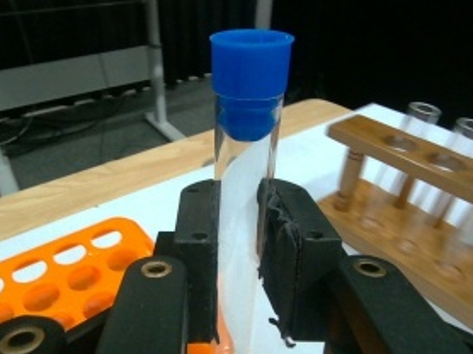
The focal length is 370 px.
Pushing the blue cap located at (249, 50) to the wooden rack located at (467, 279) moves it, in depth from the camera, farther
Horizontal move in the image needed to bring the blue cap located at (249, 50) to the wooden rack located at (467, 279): right.
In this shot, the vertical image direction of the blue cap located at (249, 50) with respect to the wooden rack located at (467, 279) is up.
